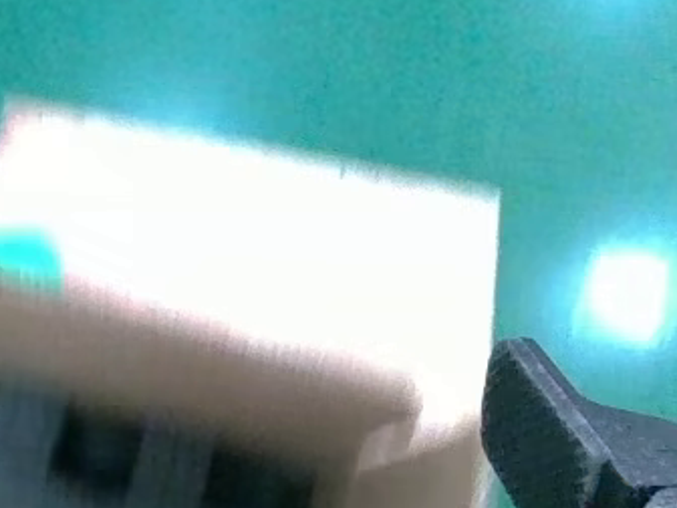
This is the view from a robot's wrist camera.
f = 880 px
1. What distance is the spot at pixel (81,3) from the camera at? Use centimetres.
56.2 cm.
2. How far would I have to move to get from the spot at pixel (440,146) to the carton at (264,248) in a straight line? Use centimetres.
13.5 cm.
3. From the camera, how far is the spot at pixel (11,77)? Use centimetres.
53.6 cm.
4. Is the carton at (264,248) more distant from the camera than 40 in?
No.
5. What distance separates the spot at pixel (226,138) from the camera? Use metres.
0.559 m.
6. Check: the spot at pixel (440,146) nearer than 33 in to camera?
Yes.
